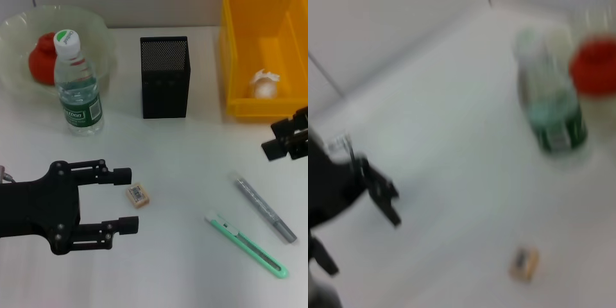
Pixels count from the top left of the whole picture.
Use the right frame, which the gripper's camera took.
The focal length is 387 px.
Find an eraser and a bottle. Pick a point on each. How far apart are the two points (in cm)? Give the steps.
Eraser: at (523, 264), depth: about 41.0 cm
Bottle: at (551, 109), depth: about 41.0 cm
Gap in the image plane: about 16.6 cm
Depth gap = 41.0 - 41.0 = 0.0 cm
Straight-line distance = sqrt(gap in the image plane^2 + depth gap^2) = sqrt(16.6^2 + 0.0^2) = 16.6 cm
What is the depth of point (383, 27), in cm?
84.7
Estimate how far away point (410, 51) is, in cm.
89.9
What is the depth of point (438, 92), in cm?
74.7
